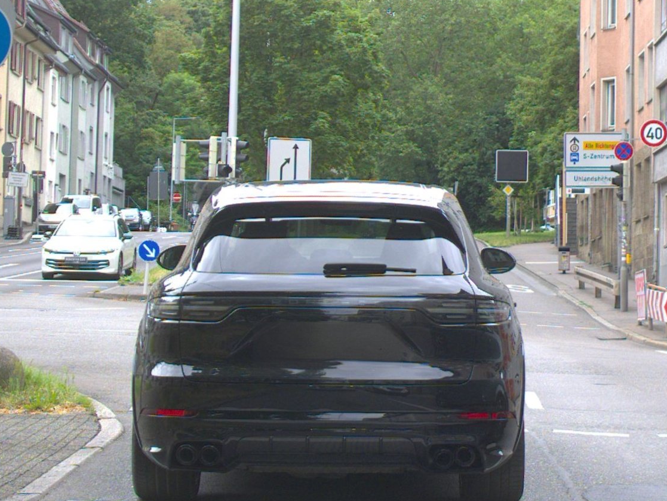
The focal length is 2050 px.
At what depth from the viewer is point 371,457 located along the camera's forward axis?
30.6 ft

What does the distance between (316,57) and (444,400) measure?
5193 cm

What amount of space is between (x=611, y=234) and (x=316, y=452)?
5982 centimetres

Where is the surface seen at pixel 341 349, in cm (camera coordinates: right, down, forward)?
(4, 45, 941)

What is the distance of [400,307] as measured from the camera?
9.44 metres

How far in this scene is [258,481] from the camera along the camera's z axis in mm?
9583

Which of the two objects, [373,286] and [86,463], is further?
[86,463]

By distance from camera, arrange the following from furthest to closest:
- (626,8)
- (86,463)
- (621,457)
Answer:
1. (626,8)
2. (621,457)
3. (86,463)

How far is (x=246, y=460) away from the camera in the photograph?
370 inches

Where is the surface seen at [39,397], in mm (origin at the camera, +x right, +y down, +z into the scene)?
(-2122, 1053, 14861)

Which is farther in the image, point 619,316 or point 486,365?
point 619,316

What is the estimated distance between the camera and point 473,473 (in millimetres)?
9497

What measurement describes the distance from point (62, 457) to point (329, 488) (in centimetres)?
299

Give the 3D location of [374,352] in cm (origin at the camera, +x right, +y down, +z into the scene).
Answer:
(19, 46, 937)

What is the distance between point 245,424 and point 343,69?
49.5 m

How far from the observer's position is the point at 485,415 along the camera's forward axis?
943 cm

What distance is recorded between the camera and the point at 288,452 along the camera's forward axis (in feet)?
30.7

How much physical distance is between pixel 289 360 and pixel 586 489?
2.63 meters

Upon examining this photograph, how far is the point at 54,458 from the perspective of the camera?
1227 centimetres

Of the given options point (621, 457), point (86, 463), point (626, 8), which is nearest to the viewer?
point (86, 463)

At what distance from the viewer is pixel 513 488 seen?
9.79m

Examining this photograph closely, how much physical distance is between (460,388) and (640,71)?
5165 centimetres
